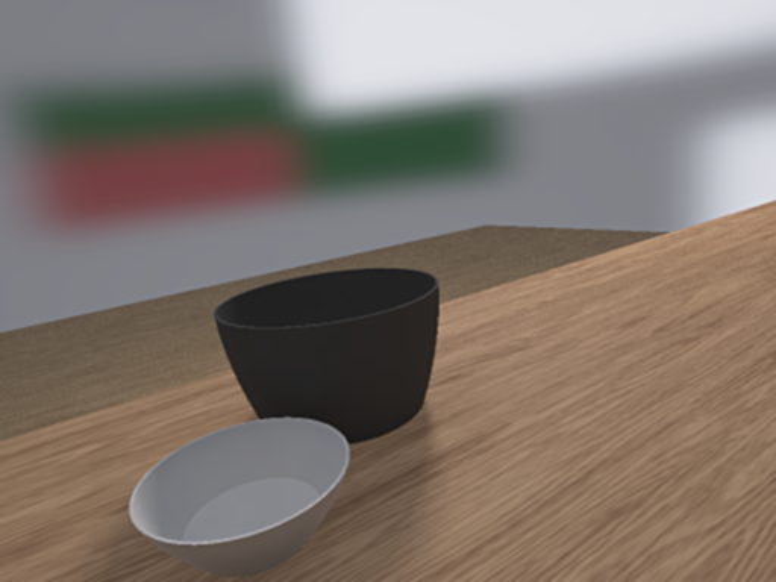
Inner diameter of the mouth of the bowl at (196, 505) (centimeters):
10.2 cm
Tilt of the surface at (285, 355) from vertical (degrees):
6°
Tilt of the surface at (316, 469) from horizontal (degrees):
55°
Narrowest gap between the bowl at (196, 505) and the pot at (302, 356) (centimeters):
1.7 cm
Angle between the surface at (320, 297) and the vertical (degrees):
7°
